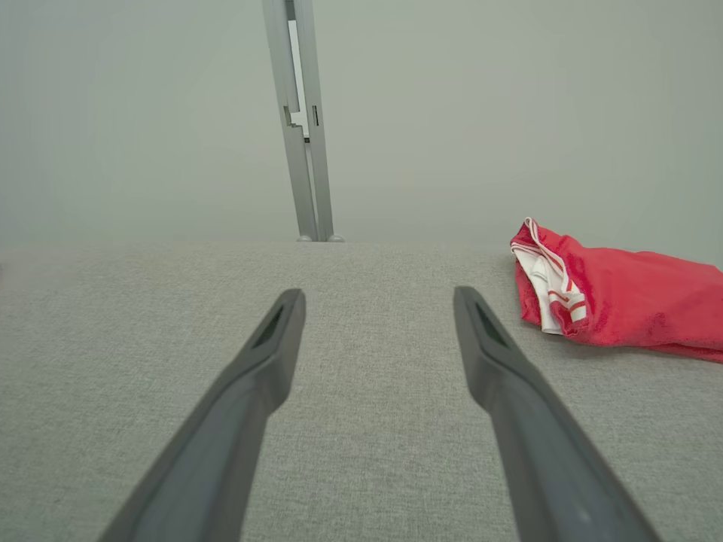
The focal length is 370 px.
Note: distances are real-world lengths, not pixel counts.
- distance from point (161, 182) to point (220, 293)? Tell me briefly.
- distance from point (161, 182) to point (220, 293) is roughly 22.0 in
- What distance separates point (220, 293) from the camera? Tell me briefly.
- Measured from the camera, point (220, 293) is 14.8 in away.
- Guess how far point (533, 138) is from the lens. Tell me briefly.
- Point (533, 138) sits 26.2 in from the camera.
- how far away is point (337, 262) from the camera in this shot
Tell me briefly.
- Looking through the camera, point (337, 262) is about 16.8 in away.
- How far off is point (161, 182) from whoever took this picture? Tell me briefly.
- Point (161, 182) is at a depth of 31.6 in.
